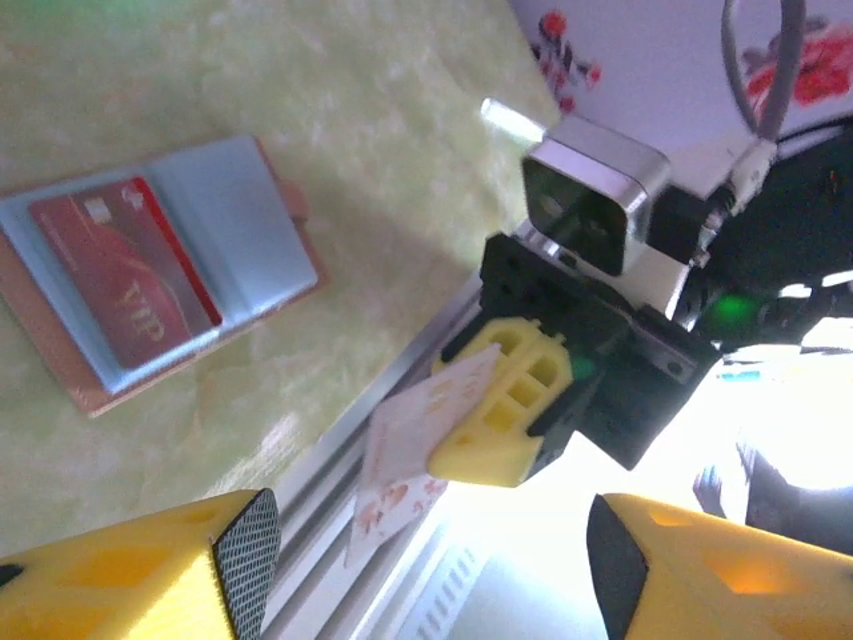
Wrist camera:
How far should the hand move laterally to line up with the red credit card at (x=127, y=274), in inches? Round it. 6 in to the left
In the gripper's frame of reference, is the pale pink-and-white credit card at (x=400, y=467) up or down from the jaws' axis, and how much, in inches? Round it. 2 in down
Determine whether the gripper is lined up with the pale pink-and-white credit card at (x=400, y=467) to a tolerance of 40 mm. No
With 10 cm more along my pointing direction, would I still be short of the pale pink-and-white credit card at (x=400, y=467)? No
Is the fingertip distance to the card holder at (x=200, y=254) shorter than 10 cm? No
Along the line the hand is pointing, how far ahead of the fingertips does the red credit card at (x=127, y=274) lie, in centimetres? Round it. 16 cm
